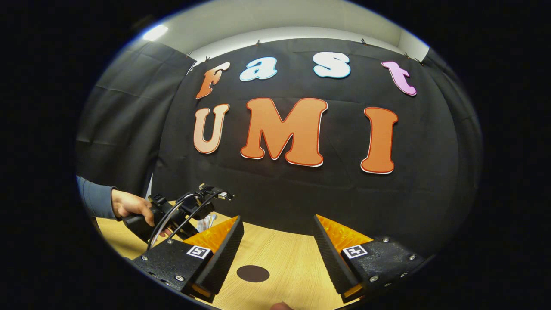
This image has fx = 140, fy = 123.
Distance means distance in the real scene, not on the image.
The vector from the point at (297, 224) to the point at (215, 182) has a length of 47cm.
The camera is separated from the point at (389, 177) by 39cm.
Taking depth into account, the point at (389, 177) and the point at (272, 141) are 49cm apart.
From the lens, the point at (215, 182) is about 65cm away.
